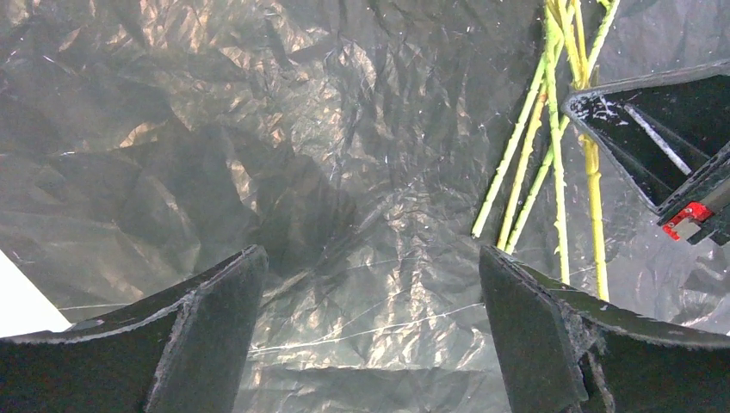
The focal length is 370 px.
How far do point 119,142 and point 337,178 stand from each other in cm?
10.2

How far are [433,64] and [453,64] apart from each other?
14 mm

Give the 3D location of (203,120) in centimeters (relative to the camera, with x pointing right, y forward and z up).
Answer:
(-8.0, 17.6, 4.1)

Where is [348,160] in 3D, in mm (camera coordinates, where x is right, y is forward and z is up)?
(-12, 202, 25)

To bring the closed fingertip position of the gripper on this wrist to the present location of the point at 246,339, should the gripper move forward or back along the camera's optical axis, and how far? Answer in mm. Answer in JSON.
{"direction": "back", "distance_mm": 21}

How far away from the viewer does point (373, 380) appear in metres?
0.209

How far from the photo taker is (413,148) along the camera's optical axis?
8.53 inches

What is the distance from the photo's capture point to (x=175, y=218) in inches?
6.79

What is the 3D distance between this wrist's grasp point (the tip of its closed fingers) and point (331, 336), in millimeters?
75

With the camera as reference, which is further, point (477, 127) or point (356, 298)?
point (477, 127)

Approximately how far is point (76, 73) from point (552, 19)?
0.261 meters

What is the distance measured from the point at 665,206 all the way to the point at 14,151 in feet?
0.924

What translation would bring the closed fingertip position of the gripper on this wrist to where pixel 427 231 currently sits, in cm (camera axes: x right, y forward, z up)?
(3.3, 7.2, 0.5)

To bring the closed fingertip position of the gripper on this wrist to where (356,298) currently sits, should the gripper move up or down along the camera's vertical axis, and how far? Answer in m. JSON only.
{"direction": "down", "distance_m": 0.032}

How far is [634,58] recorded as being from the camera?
0.283 metres

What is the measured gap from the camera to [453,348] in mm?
228

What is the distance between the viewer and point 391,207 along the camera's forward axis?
212mm

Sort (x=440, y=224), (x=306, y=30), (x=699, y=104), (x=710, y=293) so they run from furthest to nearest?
(x=710, y=293), (x=440, y=224), (x=306, y=30), (x=699, y=104)

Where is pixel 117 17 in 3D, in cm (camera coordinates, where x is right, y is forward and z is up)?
(-11.3, 16.3, 8.4)

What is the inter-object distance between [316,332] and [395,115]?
0.127 metres

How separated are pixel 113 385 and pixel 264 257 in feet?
0.300

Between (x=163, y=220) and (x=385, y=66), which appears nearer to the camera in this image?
(x=163, y=220)

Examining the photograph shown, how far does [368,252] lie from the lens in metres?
0.207

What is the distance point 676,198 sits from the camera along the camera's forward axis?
0.161m

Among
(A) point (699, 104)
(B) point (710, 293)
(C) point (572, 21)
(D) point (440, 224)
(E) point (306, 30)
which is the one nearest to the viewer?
(A) point (699, 104)

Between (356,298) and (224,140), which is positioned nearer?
(224,140)

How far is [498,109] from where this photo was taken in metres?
0.237
